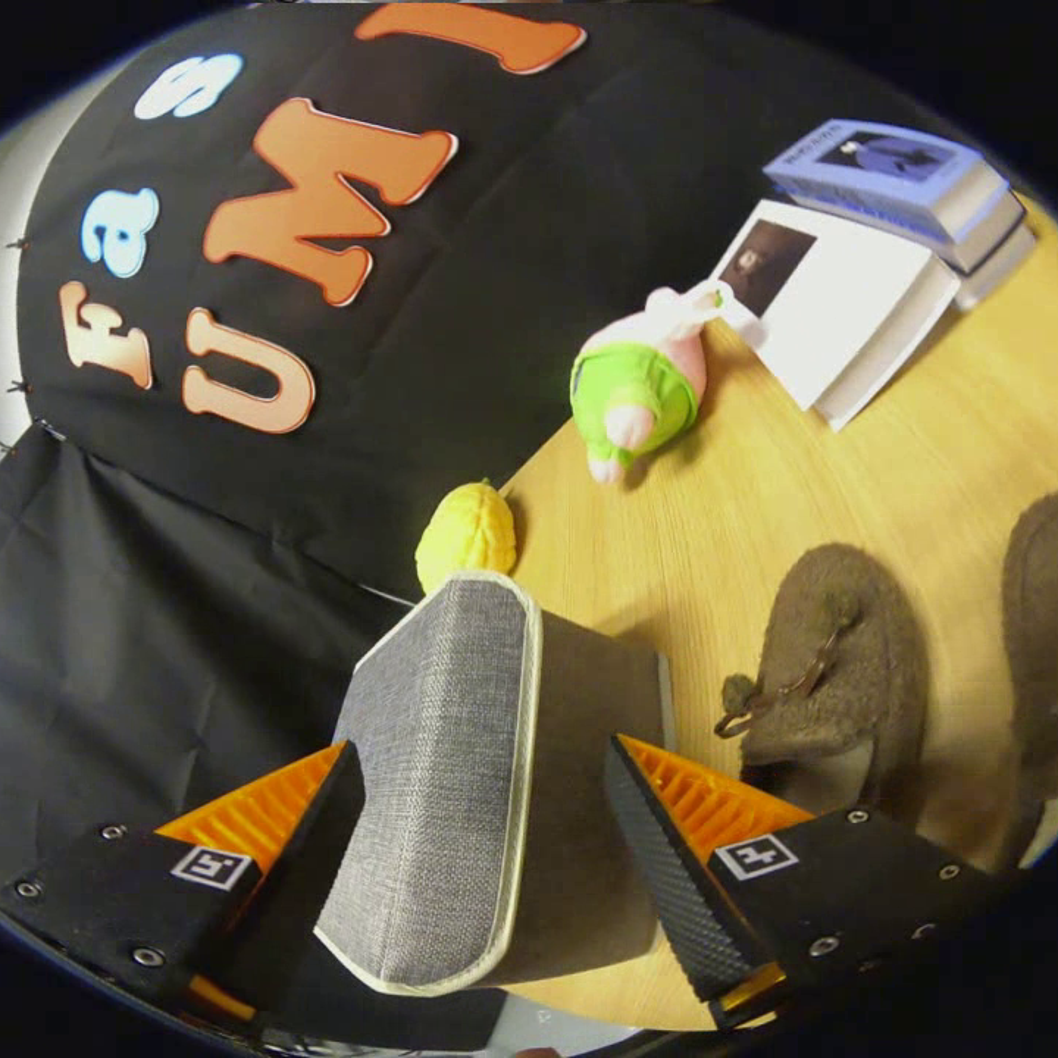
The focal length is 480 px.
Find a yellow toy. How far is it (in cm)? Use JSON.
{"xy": [468, 535], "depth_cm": 60.3}
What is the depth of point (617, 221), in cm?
47.8
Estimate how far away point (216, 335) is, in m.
0.72
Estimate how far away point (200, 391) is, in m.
0.84
